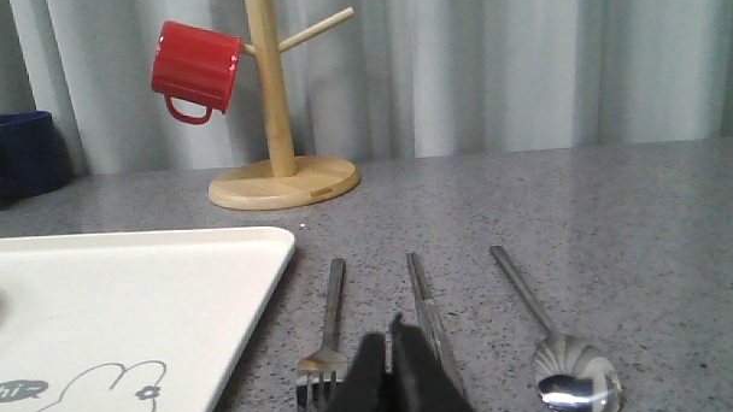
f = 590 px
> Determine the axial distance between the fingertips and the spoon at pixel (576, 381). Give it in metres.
0.129
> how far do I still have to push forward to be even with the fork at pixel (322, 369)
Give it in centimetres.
12.4
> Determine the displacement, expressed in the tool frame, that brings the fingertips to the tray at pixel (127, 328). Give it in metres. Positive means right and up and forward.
(-0.154, -0.116, 0.205)
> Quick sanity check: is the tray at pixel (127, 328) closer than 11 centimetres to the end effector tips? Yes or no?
no
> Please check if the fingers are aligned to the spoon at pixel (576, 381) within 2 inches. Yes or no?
no
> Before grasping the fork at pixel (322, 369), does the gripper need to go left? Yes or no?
yes
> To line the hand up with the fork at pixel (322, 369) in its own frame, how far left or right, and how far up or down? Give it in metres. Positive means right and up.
(-0.030, -0.087)
